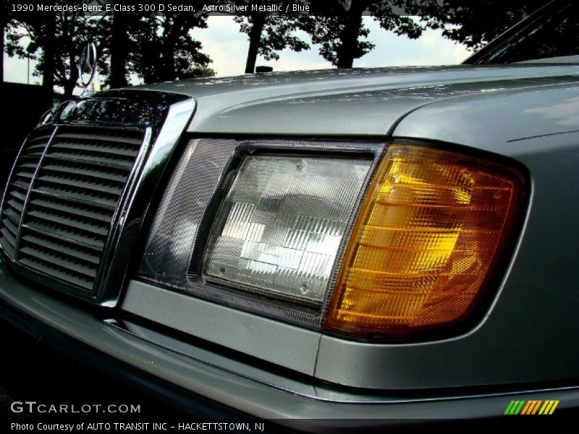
Please tell me the depth of the amber turn signal lens near (x=423, y=243) as seen from the camera. Report lengths in cm. Digits only.

90.2

What's the range from the camera to the clear headlight glass near (x=284, y=226), in cm? Digits only.

98.5

distance from camera to the spot at pixel (x=381, y=197), in cm? Digits only.

91.1

Distance of the spot at pixel (x=268, y=229) from the lens, in cm? Digits only.

99.7

